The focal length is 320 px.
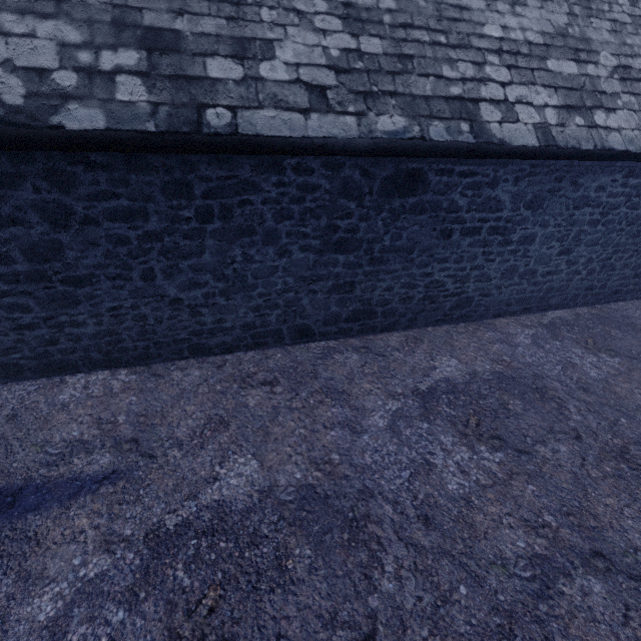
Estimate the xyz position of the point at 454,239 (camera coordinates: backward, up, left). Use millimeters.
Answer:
(-4777, 1202, -1993)

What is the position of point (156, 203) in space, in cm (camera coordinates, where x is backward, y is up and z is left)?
(-345, 126, 176)

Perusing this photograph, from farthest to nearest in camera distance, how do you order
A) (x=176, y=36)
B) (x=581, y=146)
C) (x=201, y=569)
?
(x=581, y=146), (x=176, y=36), (x=201, y=569)

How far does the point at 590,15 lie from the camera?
497 cm

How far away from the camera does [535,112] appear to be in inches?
166

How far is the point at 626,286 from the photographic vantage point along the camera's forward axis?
664 centimetres

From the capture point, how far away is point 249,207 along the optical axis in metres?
3.73

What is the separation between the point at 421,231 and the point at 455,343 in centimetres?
201

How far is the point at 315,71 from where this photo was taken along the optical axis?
355cm

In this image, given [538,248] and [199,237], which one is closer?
[199,237]

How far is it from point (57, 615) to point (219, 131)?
420 cm

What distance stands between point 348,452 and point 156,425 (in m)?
2.25

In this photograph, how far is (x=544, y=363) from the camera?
507 cm

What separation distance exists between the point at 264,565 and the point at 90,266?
3.54 metres

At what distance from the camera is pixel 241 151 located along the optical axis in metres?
3.24

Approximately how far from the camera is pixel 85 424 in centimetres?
372

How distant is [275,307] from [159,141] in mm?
2360

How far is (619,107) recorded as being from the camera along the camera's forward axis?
4.66m

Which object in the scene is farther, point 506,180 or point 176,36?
point 506,180

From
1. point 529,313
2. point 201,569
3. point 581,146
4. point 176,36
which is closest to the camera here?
point 201,569

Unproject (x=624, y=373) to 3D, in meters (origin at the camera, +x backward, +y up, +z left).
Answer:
(-4.98, -0.82, -4.72)

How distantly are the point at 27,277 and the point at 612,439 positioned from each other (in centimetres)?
709

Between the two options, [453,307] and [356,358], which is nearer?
[356,358]
